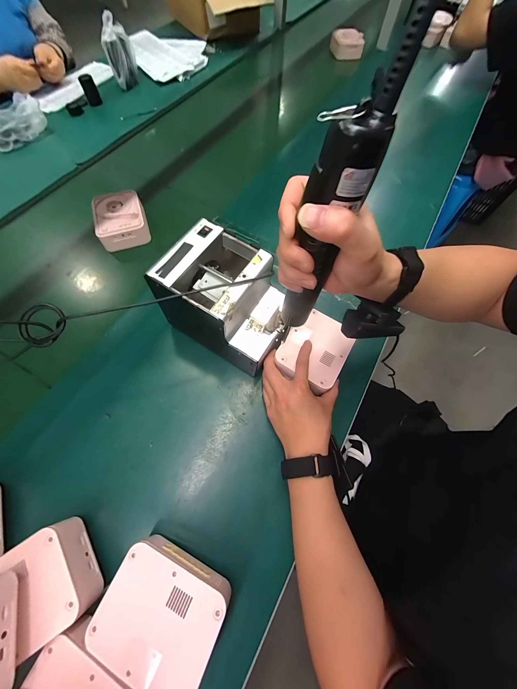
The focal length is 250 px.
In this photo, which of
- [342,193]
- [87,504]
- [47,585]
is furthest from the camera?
[87,504]

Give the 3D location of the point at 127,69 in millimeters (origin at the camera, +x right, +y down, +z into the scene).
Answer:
(-410, -857, 777)

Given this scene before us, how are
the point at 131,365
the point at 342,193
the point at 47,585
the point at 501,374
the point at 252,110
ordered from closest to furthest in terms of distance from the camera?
the point at 342,193
the point at 47,585
the point at 131,365
the point at 252,110
the point at 501,374

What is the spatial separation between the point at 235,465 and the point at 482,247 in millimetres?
433

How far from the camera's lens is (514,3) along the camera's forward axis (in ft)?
2.31

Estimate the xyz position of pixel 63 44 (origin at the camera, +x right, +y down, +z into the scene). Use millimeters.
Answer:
(-656, -1010, 840)

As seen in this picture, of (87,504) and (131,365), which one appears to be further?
(131,365)

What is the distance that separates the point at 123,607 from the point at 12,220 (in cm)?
80.2

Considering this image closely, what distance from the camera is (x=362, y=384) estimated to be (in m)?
0.49

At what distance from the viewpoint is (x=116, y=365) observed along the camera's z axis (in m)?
0.43

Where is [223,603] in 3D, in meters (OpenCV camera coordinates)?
(-0.037, 0.275, 0.265)

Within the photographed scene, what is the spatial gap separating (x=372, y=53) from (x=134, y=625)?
1618 millimetres

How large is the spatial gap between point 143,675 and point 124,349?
0.40 metres

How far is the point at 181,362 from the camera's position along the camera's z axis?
43.7cm

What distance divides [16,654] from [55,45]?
57.26 inches

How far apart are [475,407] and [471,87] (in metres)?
1.26

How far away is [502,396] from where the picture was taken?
1144 millimetres

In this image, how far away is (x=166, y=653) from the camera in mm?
251

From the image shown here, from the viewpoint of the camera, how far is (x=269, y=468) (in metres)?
0.37

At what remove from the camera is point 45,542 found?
0.28 m

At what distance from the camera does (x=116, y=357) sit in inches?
17.27

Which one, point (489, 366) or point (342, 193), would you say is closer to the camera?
point (342, 193)

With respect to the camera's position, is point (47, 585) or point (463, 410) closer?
point (47, 585)
